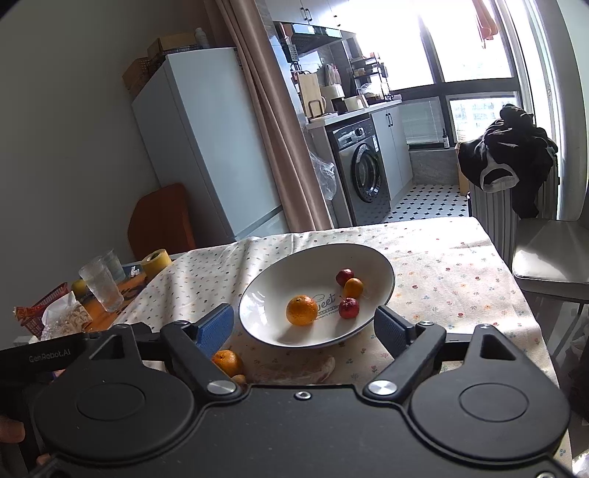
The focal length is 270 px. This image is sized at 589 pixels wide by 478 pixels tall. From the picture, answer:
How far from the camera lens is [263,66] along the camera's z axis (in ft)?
3.666

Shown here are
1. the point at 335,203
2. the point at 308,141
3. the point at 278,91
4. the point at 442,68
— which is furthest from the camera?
the point at 442,68

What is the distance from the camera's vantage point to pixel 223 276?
0.525 m

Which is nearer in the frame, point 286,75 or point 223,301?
point 223,301

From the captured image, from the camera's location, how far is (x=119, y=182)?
118.6cm

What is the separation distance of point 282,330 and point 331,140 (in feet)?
4.864

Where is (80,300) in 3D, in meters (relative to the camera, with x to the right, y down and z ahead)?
(-0.723, 0.190, 0.660)

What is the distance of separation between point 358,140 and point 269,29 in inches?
38.50

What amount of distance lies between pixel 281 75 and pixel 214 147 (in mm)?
516

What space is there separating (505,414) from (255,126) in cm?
132.8

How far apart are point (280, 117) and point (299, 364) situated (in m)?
1.204

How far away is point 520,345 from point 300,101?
170.5cm

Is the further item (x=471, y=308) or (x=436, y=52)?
(x=436, y=52)

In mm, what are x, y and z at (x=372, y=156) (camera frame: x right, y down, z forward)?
(523, -651, 1953)

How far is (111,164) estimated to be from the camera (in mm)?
1134

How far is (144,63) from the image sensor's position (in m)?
0.959

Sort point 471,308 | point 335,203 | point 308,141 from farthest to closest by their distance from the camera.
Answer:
point 335,203 > point 308,141 > point 471,308

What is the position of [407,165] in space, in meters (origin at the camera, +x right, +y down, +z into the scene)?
(1.026, -0.759, 2.488)

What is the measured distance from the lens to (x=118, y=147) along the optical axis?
115.1 cm

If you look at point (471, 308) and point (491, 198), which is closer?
point (471, 308)

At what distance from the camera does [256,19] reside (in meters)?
1.030

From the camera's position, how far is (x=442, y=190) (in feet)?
7.596

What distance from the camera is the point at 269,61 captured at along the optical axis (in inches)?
44.47
